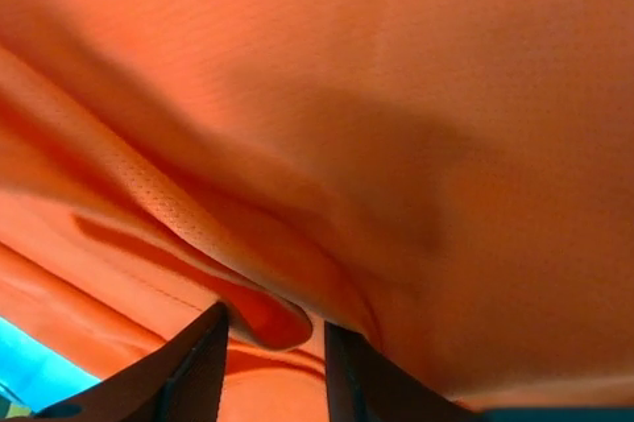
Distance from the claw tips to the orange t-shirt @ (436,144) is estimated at 7.4 cm.
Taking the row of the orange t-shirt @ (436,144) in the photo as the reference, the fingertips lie below it.
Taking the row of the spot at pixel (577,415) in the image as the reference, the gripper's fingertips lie above it.
